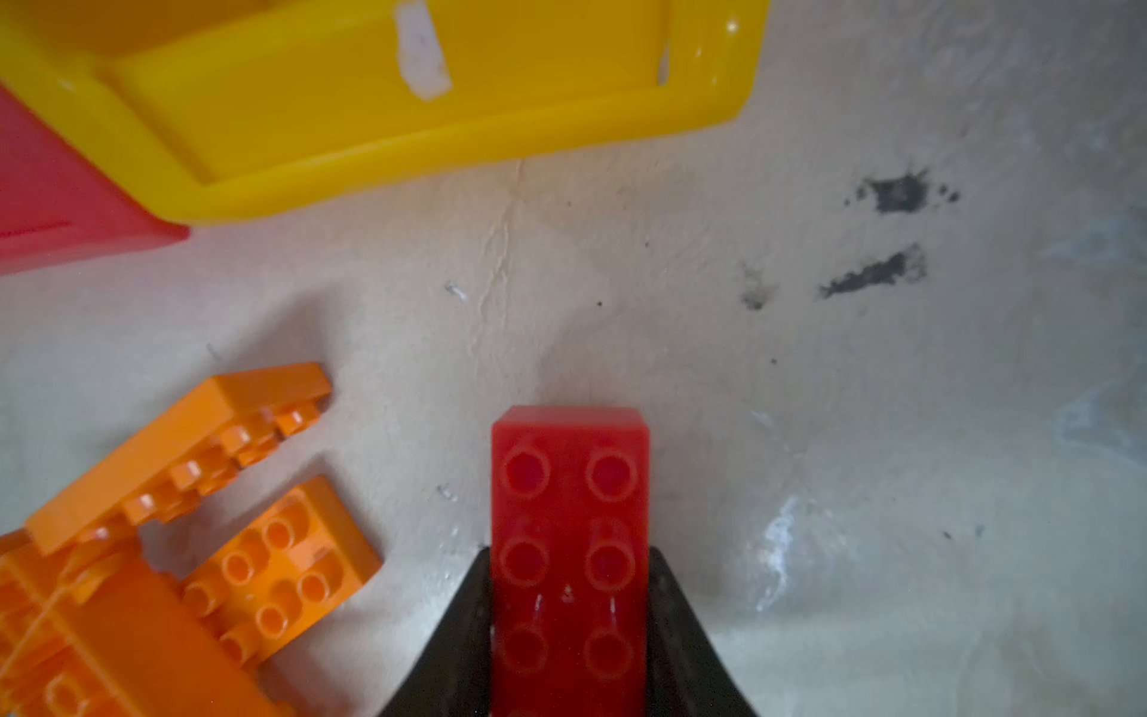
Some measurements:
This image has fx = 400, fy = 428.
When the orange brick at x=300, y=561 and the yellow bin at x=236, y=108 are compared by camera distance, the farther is the orange brick.
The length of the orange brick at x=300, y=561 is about 2 inches.
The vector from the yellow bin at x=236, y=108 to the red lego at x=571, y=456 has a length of 3 inches.
